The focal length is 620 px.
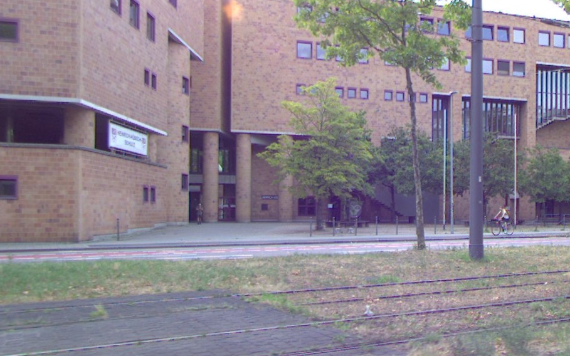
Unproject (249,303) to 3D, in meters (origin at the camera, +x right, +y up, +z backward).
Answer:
(-0.48, -1.74, -9.05)

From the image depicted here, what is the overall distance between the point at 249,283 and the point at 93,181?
72.4 ft

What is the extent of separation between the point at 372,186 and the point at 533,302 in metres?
47.3

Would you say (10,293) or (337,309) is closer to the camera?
(337,309)

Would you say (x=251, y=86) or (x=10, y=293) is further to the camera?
(x=251, y=86)

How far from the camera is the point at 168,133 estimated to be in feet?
146

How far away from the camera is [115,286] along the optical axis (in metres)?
11.4

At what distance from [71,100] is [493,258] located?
74.4 ft

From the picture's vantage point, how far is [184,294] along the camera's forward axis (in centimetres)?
1007

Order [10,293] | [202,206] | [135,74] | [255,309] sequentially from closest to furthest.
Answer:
[255,309] → [10,293] → [135,74] → [202,206]

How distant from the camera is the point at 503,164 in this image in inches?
1810

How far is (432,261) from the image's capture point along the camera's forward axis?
47.5 ft

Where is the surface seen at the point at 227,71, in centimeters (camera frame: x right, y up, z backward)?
(-509, 953, -5982)

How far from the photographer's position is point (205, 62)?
55.7 meters

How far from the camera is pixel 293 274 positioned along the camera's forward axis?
12.4 meters

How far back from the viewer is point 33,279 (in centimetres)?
1147

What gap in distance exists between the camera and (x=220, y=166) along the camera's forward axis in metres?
60.7

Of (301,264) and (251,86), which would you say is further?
(251,86)

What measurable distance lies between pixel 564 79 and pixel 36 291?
6370 cm

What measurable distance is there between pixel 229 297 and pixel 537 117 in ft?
197

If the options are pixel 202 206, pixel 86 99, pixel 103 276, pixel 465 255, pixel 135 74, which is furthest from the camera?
pixel 202 206

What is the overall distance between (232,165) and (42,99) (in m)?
30.3

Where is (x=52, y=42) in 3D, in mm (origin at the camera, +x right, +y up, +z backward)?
(-10058, 5731, -29762)
